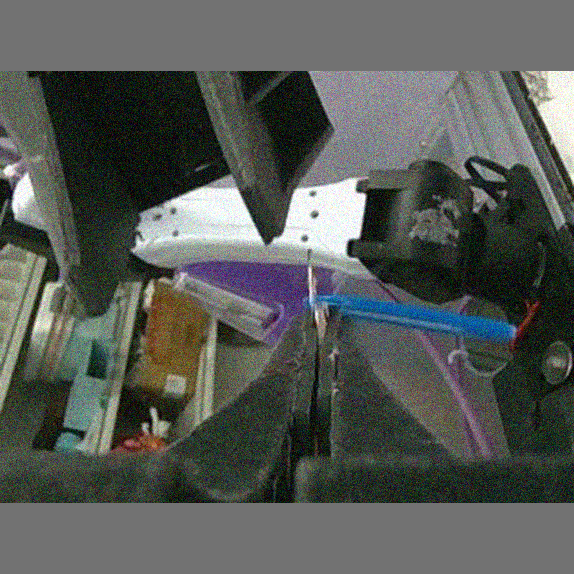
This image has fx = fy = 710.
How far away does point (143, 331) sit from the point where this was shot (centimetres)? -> 253cm
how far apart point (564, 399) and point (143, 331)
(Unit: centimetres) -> 216cm
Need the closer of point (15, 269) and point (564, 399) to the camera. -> point (564, 399)
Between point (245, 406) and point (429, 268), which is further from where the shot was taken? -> point (429, 268)
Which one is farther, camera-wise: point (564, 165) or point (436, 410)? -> point (436, 410)
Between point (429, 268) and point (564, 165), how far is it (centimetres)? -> 16cm
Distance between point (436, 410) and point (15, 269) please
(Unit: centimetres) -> 227cm
